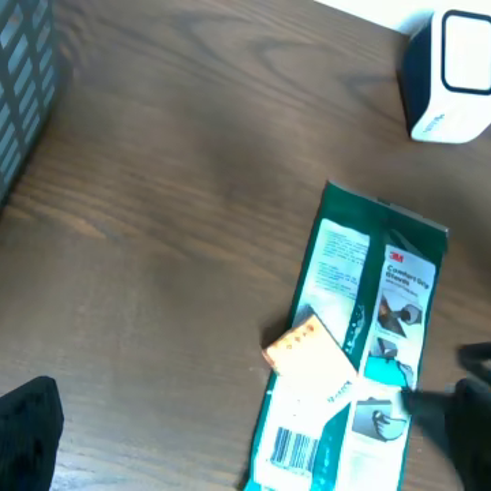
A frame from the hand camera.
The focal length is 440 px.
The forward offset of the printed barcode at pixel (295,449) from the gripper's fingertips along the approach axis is 7.2 inches.
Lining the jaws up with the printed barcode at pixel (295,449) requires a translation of 1.4 inches right and 9.4 inches down.
